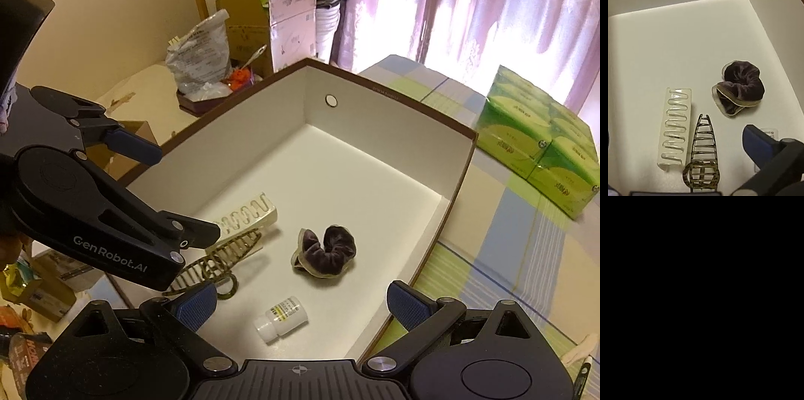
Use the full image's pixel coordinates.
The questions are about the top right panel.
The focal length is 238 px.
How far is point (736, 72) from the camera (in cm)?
28.3
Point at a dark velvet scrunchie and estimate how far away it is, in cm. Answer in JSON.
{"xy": [740, 89], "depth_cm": 26.2}
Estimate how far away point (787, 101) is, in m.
0.289
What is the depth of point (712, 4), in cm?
38.0
